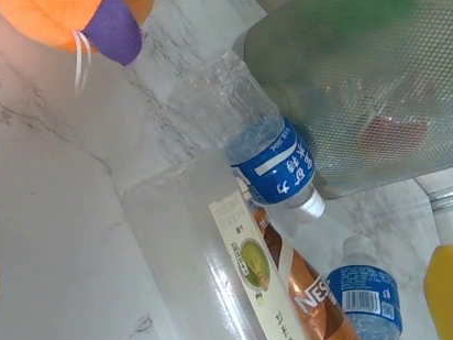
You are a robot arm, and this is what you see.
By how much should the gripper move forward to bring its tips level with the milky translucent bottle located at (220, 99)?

approx. 215 millimeters

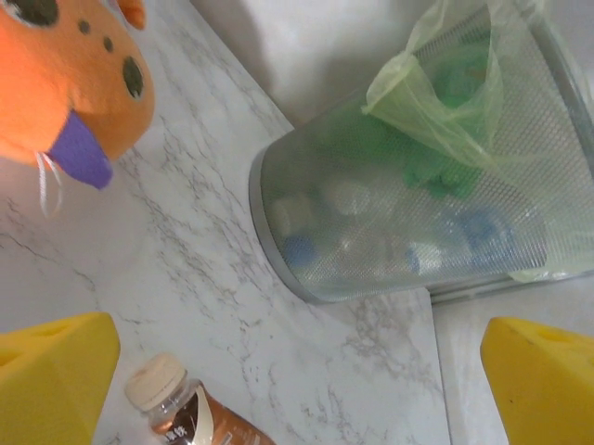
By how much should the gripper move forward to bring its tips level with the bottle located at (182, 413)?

approx. 61 millimeters

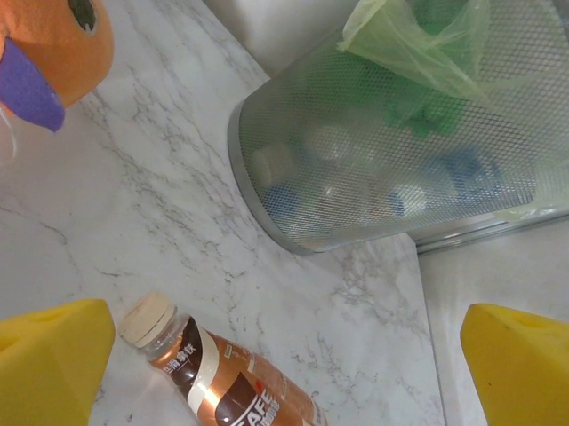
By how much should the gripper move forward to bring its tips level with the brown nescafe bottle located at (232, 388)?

approx. 63 millimeters

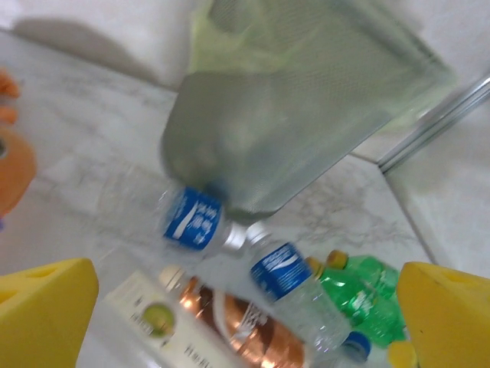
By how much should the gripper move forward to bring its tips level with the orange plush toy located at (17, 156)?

approx. 150 millimeters

